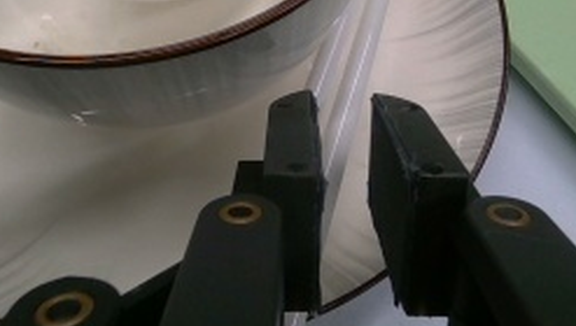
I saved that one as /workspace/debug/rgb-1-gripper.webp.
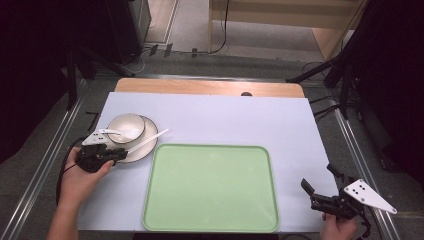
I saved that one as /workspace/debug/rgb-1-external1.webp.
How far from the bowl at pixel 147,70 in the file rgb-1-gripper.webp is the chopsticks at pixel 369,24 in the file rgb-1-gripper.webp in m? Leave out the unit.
0.076
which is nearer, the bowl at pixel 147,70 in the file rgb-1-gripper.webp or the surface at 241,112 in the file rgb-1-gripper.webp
bowl at pixel 147,70 in the file rgb-1-gripper.webp
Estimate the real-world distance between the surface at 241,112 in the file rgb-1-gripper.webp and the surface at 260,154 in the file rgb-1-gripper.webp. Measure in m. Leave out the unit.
0.015
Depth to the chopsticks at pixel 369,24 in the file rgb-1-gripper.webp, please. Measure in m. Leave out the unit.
0.139
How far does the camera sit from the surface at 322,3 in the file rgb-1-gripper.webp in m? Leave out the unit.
0.092
